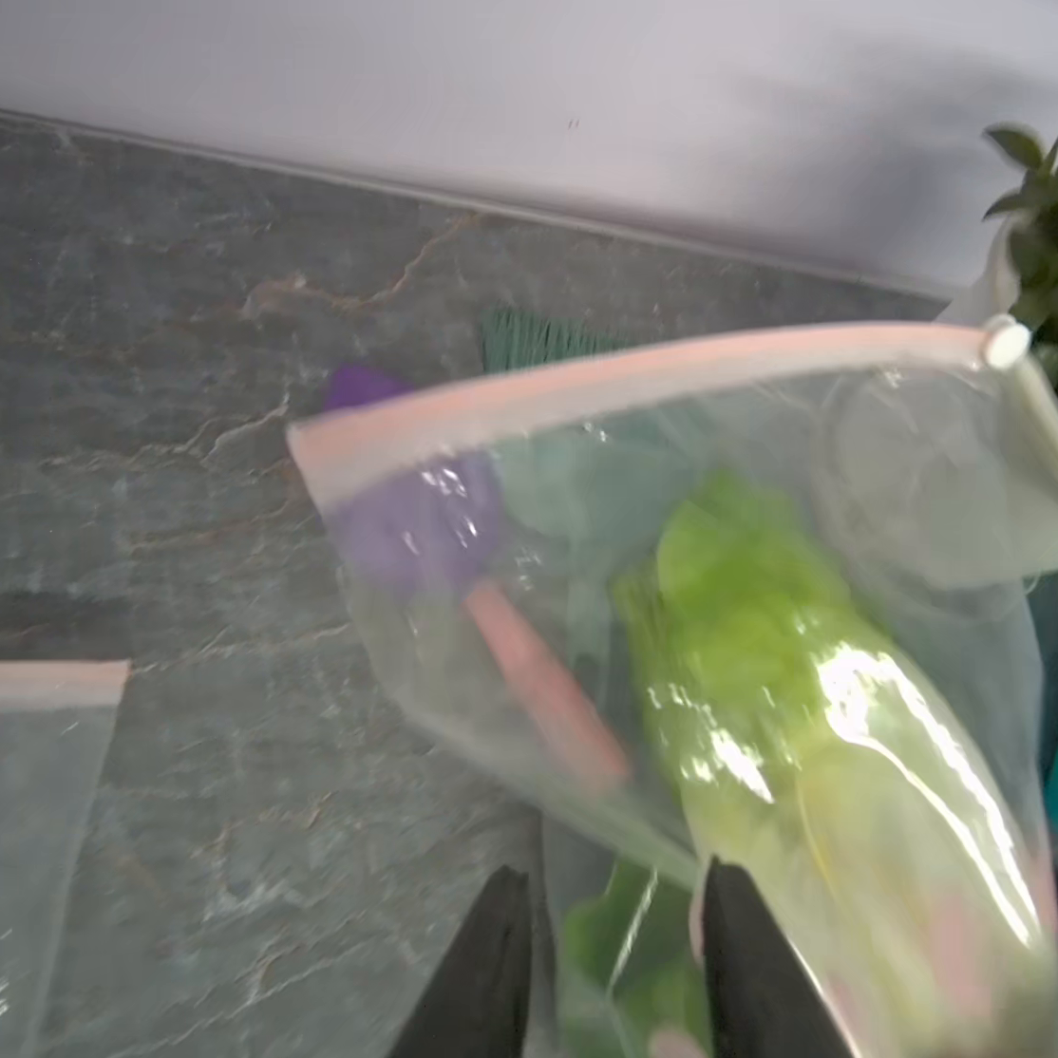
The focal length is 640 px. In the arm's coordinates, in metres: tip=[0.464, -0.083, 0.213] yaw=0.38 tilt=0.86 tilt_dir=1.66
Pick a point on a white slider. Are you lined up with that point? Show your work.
White slider: pixel (1003, 342)
Where the gripper would land, going straight down: (458, 833)
Error right in the picture ≈ 0.167 m
Error up in the picture ≈ 0.159 m
Picture right, in the arm's axes = (cos(yaw), sin(yaw)) = (cos(0.38), sin(0.38)) = (0.929, 0.371)
Picture up, in the arm's axes = (-sin(yaw), cos(yaw)) = (-0.371, 0.929)
Move = error right × picture right + error up × picture up = 0.167 × (0.929, 0.371) + 0.159 × (-0.371, 0.929) = (0.096, 0.210) m
Goal = tip + move = (0.464, -0.083) + (0.096, 0.210) = (0.560, 0.127) m
Length of the move = √(0.096² + 0.210²) = 0.231 m
Lined up (within 0.02 m)? 0.231 ≥ 0.02, so no
